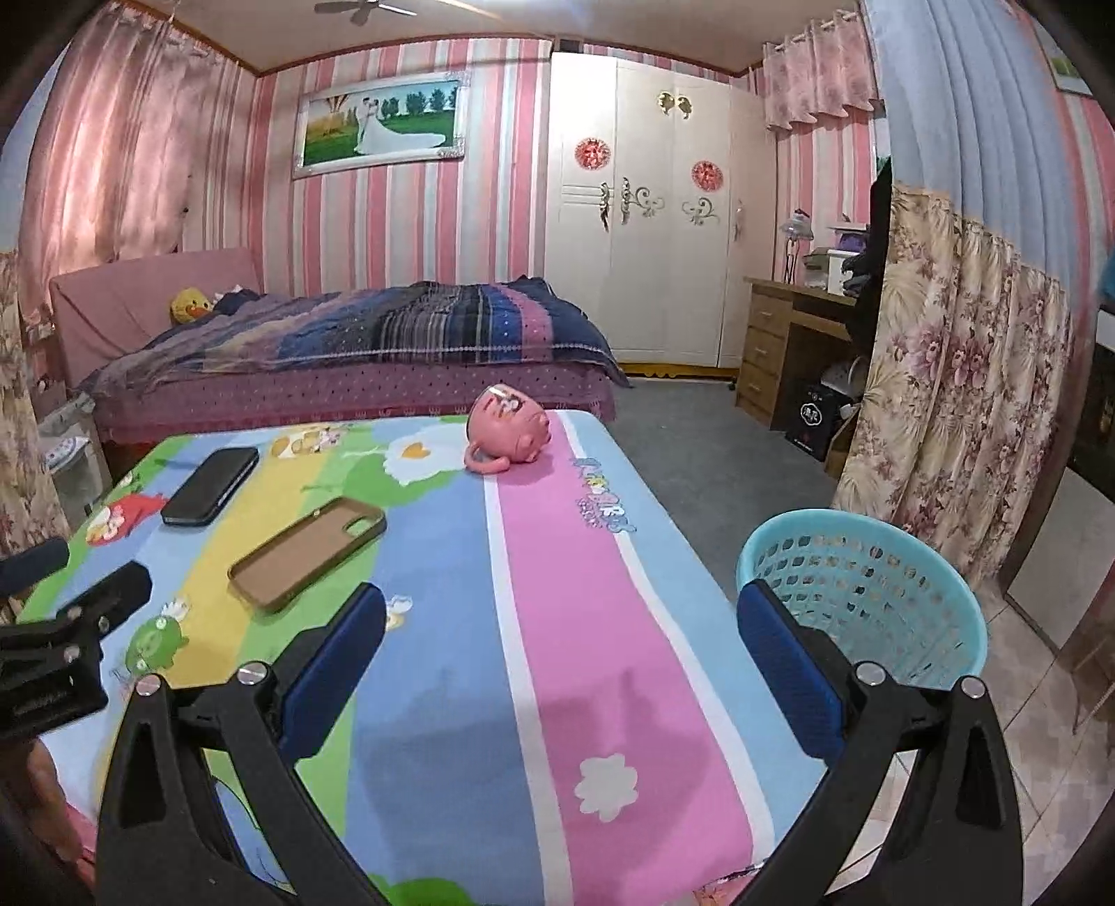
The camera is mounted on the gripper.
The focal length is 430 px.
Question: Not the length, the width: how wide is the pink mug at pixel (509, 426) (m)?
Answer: It measures about 0.09 m.

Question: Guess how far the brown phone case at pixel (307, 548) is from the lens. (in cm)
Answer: Roughly 32 cm.

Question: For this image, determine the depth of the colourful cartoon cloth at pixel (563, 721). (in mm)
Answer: 207 mm from the camera.

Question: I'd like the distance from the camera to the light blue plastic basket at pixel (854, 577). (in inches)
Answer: It's 15 in away.

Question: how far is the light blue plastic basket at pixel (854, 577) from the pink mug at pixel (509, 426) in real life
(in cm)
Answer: That's roughly 41 cm.

